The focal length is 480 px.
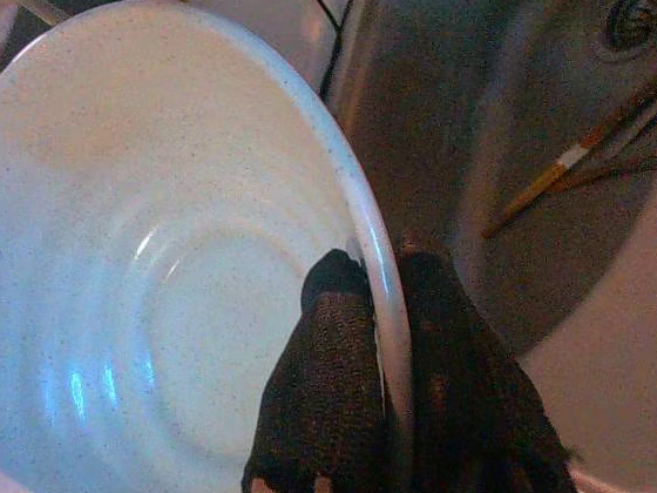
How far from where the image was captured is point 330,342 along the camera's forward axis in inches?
2.61

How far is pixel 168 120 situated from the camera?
0.436 ft

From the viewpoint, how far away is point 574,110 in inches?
17.75

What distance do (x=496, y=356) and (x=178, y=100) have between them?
101 mm

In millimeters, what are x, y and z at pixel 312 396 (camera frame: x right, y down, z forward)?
(-2, 19, 62)

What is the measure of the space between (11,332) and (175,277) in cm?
6.1

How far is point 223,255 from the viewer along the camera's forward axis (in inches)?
5.89

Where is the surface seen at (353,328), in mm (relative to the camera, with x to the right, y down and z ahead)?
(4, 12, 68)

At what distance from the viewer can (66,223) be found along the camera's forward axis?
0.532 ft

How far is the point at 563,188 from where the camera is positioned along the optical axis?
42.7 centimetres

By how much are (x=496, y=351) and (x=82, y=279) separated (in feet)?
0.492

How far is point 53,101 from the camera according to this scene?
0.136 m

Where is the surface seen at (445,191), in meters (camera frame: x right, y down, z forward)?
(0.129, -0.059, 0.520)

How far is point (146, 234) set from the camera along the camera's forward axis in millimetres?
161

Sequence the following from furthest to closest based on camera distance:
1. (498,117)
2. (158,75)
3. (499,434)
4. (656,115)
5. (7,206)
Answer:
(498,117) → (656,115) → (7,206) → (158,75) → (499,434)

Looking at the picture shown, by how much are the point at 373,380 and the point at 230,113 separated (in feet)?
0.262

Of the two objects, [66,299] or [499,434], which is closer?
[499,434]

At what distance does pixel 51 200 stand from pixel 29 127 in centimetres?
2.6

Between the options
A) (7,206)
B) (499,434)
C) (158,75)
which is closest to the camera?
(499,434)

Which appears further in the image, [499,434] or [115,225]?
[115,225]

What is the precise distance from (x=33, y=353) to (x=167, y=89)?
0.353ft

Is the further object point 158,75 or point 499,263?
point 499,263

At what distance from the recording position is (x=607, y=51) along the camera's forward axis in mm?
436
